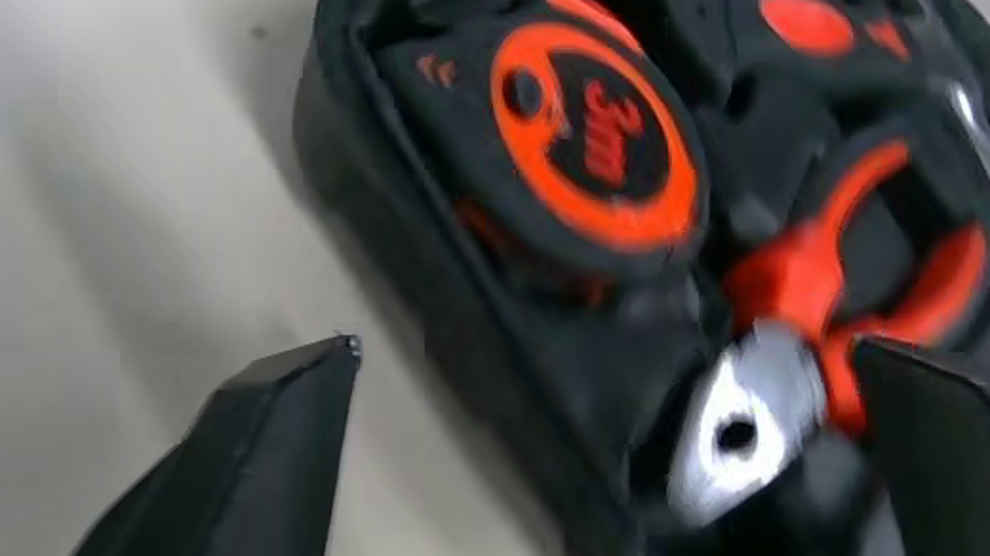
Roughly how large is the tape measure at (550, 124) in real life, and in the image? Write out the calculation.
Real span ~ 5.3 cm
Opposite edges: (499, 17), (626, 282)
Span in pixels = sqrt((626 - 499)**2 + (282 - 17)**2) = 294 px
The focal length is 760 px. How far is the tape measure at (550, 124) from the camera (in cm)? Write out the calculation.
Depth = focal length * real span / span in pixels = 760 * 5.3 / 294 = 13.7 cm
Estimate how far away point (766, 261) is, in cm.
15.7
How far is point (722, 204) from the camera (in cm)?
15.8
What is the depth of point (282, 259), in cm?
12.2
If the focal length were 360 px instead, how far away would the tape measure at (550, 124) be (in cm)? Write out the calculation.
Depth = focal length * real span / span in pixels = 360 * 5.3 / 294 = 6.5 cm
